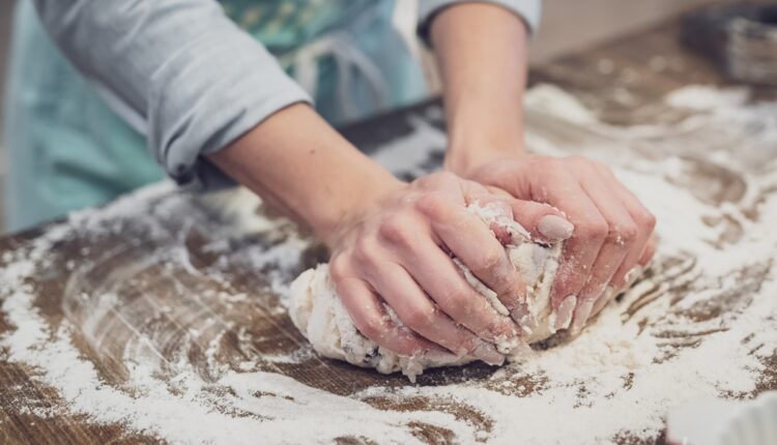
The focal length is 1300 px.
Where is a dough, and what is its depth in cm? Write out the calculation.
Location: (366, 353)
Endpoints: (301, 332), (552, 283)
Apparent size = √((552 - 301)² + (332 - 283)²) = 256 px
True size ≈ 17.1 cm
Distance = focal length × true size / apparent size = 1300 × 17.1 / 256 = 86.8 cm
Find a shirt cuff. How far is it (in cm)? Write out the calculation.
Location: (217, 108)
Endpoints: (163, 166), (266, 54)
Apparent size = √((266 - 163)² + (166 - 54)²) = 152 px
True size ≈ 11.0 cm
Distance = focal length × true size / apparent size = 1300 × 11.0 / 152 = 94.1 cm
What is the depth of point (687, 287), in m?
0.939
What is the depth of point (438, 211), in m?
0.842
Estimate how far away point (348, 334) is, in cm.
86.1
